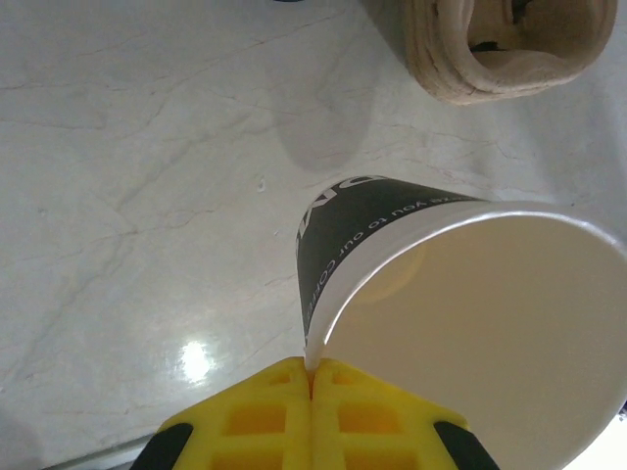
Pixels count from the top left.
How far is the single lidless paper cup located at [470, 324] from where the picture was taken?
about 141 mm

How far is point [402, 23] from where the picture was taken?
about 268 mm

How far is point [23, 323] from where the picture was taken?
about 246 mm

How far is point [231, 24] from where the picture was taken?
about 241 mm

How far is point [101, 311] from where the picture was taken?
about 257 mm

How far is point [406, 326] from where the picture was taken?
about 158 mm

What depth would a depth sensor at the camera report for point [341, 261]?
about 95 mm

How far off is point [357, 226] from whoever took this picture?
about 106 mm

